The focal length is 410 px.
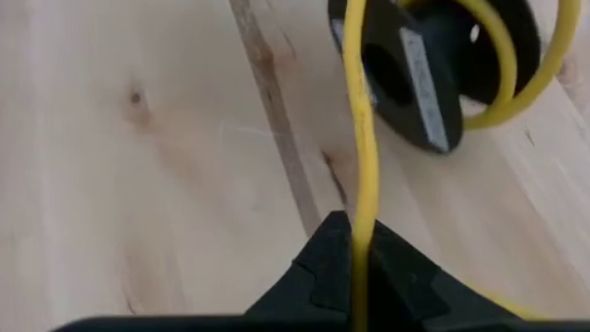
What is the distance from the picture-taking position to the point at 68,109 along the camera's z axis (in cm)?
17.2

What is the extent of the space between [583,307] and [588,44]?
4.95 inches

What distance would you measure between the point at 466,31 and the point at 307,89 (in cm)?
7.1

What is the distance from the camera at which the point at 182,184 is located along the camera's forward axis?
6.24 inches

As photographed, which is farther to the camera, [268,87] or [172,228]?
[268,87]

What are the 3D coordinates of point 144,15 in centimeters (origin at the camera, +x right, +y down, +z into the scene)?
(-7.0, -7.1, 19.3)

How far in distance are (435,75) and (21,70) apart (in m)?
0.172

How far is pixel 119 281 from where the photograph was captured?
14.4 cm

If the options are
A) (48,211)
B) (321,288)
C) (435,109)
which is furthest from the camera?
(48,211)

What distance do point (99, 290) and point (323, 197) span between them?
8.5 cm

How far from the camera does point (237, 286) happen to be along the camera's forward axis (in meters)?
0.143

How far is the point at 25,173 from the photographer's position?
161 mm

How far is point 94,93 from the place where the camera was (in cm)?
17.6

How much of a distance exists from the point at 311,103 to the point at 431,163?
56 millimetres

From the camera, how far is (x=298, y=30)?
0.189 m

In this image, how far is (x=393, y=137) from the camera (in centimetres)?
16.6

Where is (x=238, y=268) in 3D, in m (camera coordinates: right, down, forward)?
(-0.020, 0.036, 0.145)

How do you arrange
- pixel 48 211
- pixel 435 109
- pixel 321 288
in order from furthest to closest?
pixel 48 211 → pixel 435 109 → pixel 321 288

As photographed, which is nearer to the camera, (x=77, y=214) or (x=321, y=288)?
(x=321, y=288)

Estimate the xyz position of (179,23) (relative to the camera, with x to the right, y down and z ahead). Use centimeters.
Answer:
(-5.3, -6.7, 19.1)

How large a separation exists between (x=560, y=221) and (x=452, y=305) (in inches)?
4.74

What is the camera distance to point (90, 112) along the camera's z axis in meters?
0.172

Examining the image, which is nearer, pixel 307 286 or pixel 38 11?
pixel 307 286
